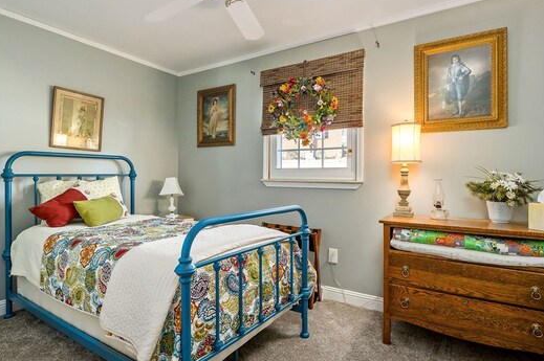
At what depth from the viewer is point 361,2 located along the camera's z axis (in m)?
2.35

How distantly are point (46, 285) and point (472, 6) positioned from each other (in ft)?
11.5

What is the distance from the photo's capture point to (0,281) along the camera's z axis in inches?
99.7

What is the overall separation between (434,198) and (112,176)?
9.93 ft

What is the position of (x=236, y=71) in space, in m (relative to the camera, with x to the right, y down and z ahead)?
(-0.39, -1.21, 3.47)

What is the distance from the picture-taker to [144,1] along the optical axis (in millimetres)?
2382

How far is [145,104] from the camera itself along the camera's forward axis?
142 inches

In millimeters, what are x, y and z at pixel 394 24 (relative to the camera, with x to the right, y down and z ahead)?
(1009, -1281, 2559)

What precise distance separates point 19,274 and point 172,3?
7.18 ft

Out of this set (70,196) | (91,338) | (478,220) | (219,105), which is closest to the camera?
(91,338)

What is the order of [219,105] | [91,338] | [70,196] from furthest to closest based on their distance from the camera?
[219,105], [70,196], [91,338]

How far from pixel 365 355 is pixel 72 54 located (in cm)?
351

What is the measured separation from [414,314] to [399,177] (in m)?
1.04

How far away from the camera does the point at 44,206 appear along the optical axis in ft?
7.92

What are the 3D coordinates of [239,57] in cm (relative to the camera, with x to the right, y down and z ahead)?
(-35, -135, 343)

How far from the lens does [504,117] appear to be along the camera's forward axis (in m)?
2.14

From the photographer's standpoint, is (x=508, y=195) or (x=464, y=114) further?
(x=464, y=114)

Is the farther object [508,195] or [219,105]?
[219,105]

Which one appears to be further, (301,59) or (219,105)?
(219,105)

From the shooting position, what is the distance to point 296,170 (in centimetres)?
309

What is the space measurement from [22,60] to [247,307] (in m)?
2.76

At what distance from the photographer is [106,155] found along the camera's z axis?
3210 millimetres

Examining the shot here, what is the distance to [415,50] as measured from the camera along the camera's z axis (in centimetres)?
245
